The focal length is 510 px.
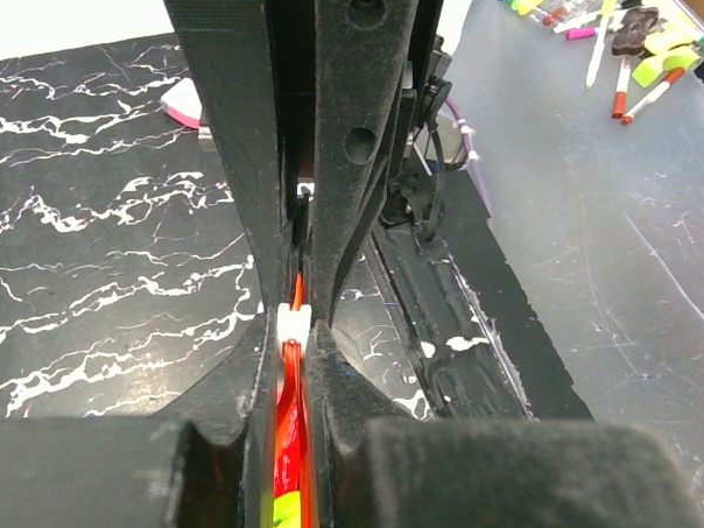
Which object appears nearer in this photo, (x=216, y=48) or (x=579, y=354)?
(x=216, y=48)

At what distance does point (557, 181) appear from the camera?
1.896ft

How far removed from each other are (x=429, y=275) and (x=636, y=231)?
0.242 m

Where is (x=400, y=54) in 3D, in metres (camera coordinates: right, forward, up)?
(0.011, 0.114, 0.047)

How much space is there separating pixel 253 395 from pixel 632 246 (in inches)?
21.97

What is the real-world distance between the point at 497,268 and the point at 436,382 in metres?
0.135

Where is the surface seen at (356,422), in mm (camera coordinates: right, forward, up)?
(0, 75, -24)

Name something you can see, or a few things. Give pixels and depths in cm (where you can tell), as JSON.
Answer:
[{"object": "red-orange zipper", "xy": [289, 422]}, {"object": "small white slider", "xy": [293, 323], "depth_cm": 13.7}]

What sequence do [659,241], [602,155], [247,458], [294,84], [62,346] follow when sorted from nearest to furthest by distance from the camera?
[247,458] < [294,84] < [62,346] < [659,241] < [602,155]

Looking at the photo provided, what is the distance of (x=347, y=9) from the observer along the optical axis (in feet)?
0.351

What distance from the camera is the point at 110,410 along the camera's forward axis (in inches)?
15.11

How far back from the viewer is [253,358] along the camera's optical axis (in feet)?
0.356

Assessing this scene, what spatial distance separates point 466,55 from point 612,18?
0.729 feet

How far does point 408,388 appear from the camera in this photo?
0.437m

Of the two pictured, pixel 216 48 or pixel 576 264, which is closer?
pixel 216 48

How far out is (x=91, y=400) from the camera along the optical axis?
38.5 cm

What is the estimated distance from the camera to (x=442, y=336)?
1.530 feet

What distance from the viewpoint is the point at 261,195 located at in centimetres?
13.4
